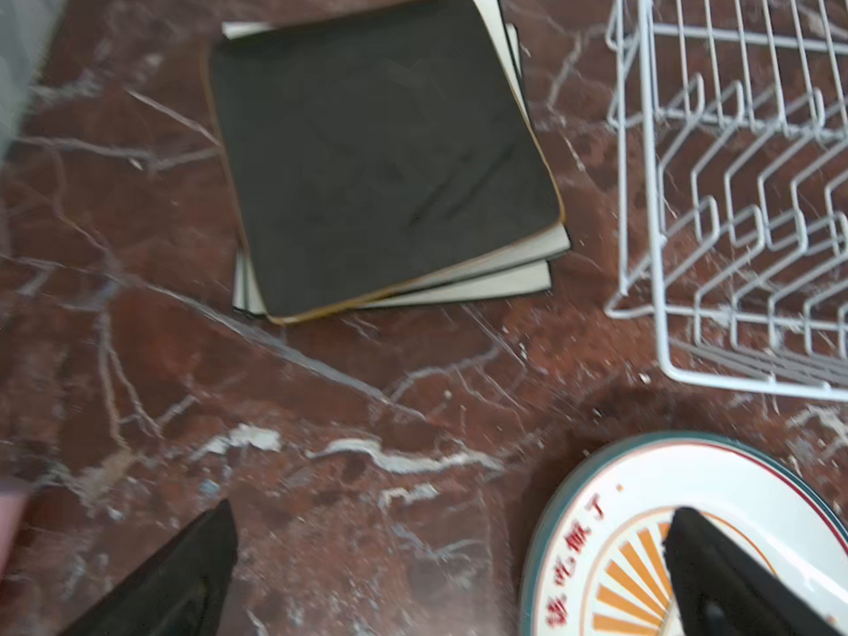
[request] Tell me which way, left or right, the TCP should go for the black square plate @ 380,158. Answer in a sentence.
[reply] To center on the black square plate @ 380,158, the arm must translate left.
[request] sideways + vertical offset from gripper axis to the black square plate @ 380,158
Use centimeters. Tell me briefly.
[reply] Move the gripper 4.3 cm left and 2.3 cm up.
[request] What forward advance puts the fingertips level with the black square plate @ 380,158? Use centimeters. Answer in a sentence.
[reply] Projected onto the approach axis, the distance from the fingertips to the black square plate @ 380,158 comes to 24.4 cm.
